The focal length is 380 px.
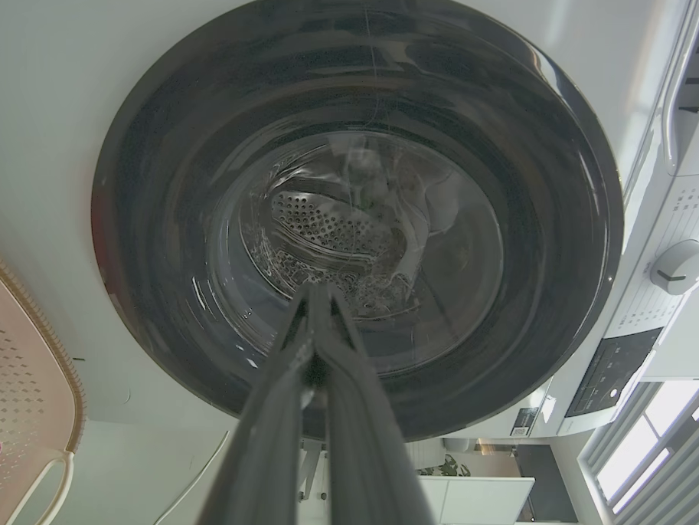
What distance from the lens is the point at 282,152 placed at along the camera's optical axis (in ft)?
1.13

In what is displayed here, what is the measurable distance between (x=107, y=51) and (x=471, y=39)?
28.8 cm

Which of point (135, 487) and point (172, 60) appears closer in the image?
point (172, 60)

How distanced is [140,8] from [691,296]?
2.099 feet

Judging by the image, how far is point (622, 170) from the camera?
0.35 metres

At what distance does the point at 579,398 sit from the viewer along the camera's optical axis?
535 millimetres

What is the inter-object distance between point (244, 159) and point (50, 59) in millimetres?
185

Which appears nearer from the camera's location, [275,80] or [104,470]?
[275,80]

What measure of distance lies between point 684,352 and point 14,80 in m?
0.82

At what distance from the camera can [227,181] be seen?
354 mm

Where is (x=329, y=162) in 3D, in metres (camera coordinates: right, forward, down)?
(-0.019, 0.358, -0.095)

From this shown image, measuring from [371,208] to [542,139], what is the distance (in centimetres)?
16.2

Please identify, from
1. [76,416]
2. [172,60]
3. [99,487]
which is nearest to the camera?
[172,60]

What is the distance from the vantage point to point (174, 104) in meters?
0.29

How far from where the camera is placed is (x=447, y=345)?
43.3 cm

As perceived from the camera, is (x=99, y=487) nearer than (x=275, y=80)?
No

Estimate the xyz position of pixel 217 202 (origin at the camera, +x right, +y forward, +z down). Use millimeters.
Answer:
(-131, 365, -60)

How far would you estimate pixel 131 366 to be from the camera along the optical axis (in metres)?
0.47

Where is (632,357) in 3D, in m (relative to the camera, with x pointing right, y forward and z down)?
(0.363, 0.500, 0.122)

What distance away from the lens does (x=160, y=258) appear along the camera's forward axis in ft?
1.19

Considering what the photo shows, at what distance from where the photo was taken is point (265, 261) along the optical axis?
1.418 feet

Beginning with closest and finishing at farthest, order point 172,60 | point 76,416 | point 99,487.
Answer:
point 172,60
point 76,416
point 99,487

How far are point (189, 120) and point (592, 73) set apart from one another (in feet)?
1.03
